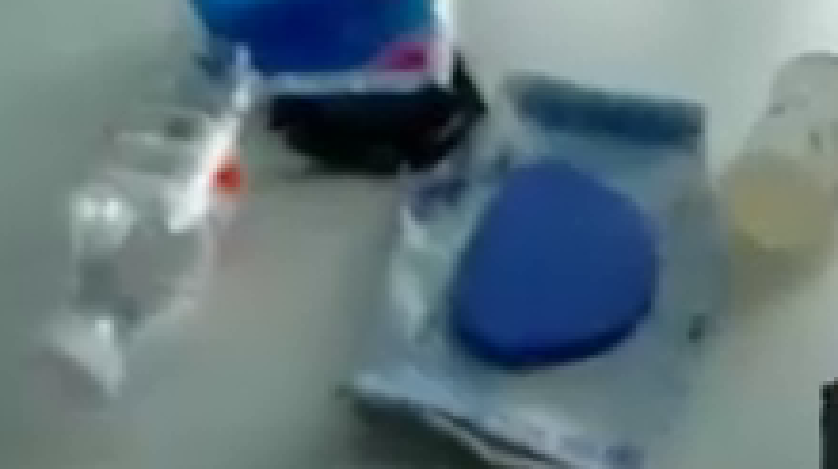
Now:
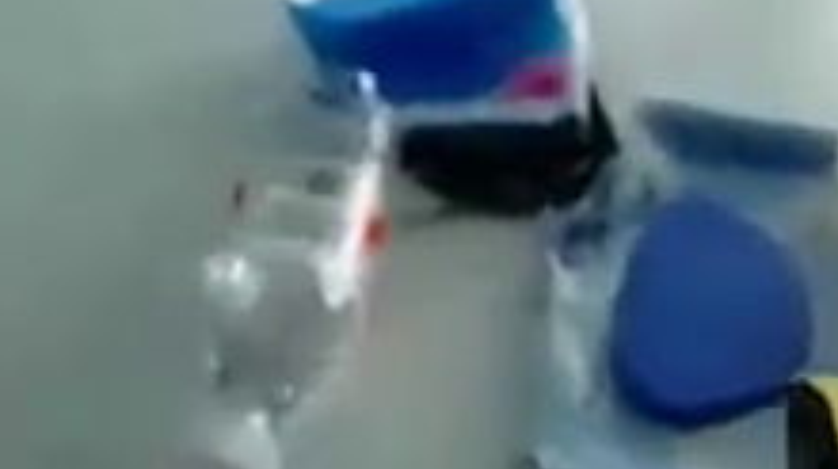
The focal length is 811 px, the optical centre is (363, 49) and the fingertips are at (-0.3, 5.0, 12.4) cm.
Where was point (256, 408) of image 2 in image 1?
[105, 317]
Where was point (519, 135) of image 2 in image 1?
[385, 103]
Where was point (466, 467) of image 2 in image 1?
[299, 386]
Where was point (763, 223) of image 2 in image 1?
[626, 190]
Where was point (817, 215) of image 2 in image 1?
[680, 183]
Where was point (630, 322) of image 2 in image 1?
[473, 271]
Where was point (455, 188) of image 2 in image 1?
[324, 150]
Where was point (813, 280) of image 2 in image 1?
[664, 240]
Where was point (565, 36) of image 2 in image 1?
[429, 12]
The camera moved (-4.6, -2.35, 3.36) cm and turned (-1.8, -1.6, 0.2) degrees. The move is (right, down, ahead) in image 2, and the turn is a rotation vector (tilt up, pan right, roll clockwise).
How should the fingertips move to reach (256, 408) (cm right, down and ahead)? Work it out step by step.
Same point in image 1: (105, 317)
Lens distortion: too large to triangulate
Estimated depth ≈ 21.1 cm
Right of the camera ≈ -3.0 cm
Down from the camera ≈ 10.1 cm
Offset = (right, down, depth) - fingertips = (-3.0, 10.1, 21.1) - (-0.3, 5.0, 12.4) = (-2.7, 5.1, 8.7) cm
Is that point where the fingertips would close? no
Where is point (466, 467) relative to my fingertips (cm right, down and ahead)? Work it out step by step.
Same point in image 1: (299, 386)
Lens distortion: too large to triangulate
Estimated depth ≈ 22.8 cm
Right of the camera ≈ 3.2 cm
Down from the camera ≈ 13.1 cm
Offset = (right, down, depth) - fingertips = (3.2, 13.1, 22.8) - (-0.3, 5.0, 12.4) = (3.5, 8.1, 10.4) cm
Is that point where the fingertips would close? no
